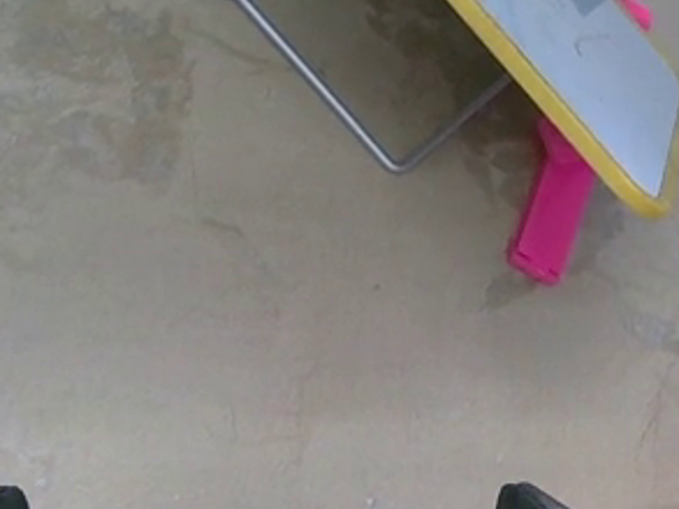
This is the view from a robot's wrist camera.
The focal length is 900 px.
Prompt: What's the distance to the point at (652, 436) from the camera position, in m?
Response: About 0.415 m from the camera.

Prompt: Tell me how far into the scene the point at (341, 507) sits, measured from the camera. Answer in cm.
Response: Approximately 35.2 cm.

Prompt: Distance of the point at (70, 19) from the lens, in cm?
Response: Roughly 37.5 cm.

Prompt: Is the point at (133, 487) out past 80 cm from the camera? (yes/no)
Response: No

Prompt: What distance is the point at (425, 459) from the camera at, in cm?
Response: 37.1 cm or so.

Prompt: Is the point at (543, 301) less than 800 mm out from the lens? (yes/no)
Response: Yes

